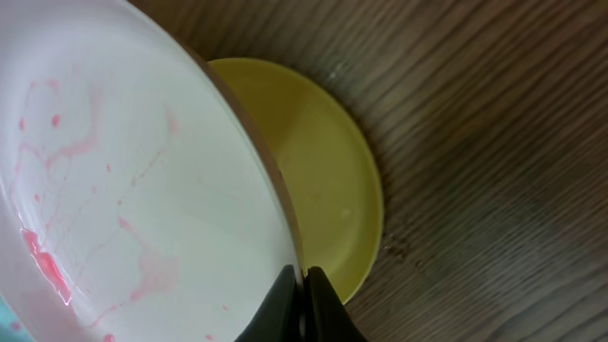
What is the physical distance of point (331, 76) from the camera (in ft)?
0.59

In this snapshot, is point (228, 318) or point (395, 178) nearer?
point (228, 318)

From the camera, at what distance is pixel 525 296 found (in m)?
0.17

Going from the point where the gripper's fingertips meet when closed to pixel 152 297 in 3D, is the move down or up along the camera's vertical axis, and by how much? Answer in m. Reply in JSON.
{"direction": "down", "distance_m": 0.026}

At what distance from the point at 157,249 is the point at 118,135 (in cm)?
5.1

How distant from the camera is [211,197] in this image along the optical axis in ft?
0.38

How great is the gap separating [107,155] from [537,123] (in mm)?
205

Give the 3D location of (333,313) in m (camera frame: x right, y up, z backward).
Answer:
(0.007, -0.030, -0.063)

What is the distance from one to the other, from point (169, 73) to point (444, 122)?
5.46 inches

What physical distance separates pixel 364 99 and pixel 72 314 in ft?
0.65

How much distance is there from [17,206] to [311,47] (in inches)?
7.01

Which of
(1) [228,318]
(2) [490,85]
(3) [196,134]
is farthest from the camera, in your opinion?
(2) [490,85]

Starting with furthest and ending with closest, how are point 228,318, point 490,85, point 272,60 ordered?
point 272,60 → point 490,85 → point 228,318

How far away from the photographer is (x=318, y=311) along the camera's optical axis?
6.5cm

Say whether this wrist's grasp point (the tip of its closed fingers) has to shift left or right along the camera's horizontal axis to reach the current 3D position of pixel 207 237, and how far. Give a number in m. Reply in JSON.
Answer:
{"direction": "left", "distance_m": 0.037}

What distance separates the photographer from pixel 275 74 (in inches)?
7.07

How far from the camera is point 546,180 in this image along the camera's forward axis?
0.16m

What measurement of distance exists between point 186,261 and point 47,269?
92 mm

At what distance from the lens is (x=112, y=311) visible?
156 millimetres

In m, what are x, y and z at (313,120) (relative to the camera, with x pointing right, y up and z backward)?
(0.007, 0.029, -0.182)

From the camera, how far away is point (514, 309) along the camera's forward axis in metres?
0.18

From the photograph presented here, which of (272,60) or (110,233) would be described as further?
(272,60)

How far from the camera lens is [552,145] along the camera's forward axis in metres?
0.16

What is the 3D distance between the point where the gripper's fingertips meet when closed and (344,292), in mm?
112

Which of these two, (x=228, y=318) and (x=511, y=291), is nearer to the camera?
(x=228, y=318)

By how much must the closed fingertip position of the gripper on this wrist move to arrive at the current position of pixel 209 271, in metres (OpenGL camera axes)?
(-0.038, -0.007, -0.033)

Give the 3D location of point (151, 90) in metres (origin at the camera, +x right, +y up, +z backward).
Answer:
(-0.054, 0.028, -0.110)
